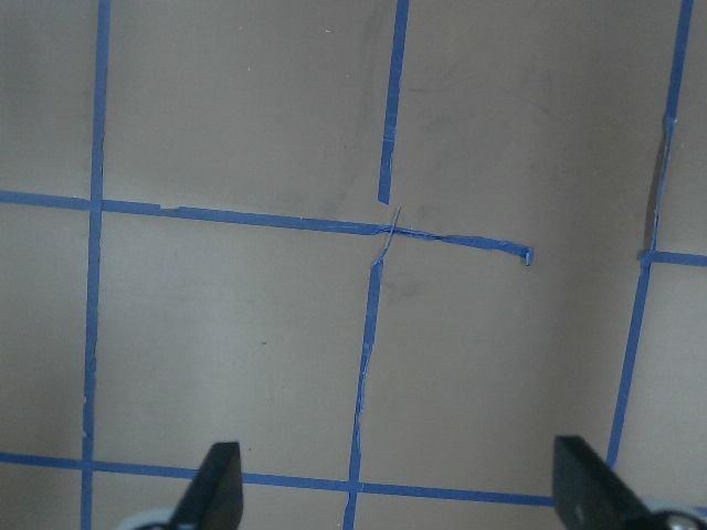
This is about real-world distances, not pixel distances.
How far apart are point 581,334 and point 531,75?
0.757 ft

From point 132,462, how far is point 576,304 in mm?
428

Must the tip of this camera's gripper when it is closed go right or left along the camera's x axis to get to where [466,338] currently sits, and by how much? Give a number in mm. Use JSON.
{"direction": "right", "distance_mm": 88}

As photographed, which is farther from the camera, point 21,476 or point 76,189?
point 21,476

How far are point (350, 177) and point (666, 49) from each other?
0.29 m

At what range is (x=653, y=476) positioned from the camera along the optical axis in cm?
48.2

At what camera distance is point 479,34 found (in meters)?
0.43

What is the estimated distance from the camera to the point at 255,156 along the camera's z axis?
0.44 meters

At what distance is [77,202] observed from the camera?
0.44 metres

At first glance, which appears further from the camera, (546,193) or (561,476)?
(546,193)

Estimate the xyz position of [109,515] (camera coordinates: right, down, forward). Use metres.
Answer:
(-0.229, 0.232, 0.477)

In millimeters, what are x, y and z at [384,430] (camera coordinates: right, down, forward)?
(28, 150, 471)

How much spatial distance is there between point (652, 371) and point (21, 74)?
0.61 metres

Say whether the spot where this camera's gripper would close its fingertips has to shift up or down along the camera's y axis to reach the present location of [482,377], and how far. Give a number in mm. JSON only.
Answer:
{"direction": "down", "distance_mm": 42}

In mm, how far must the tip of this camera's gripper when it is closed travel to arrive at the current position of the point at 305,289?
299

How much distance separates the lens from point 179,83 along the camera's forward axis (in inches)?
16.81

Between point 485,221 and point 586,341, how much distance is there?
14.4cm

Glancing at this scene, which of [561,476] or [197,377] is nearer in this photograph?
[561,476]

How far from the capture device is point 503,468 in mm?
478

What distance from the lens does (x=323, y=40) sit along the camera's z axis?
0.42m

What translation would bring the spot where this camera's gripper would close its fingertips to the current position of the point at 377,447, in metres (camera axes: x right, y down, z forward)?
(0.008, 0.109, 0.313)

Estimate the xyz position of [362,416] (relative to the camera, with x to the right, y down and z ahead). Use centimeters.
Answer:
(0.7, 13.7, 46.9)

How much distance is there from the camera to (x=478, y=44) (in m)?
0.43

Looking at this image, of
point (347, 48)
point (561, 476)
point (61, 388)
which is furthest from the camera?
point (61, 388)

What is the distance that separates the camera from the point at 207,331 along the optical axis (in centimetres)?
45.6

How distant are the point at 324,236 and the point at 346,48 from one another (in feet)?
0.52

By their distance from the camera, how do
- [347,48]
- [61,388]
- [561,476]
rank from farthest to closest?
[61,388] > [347,48] > [561,476]
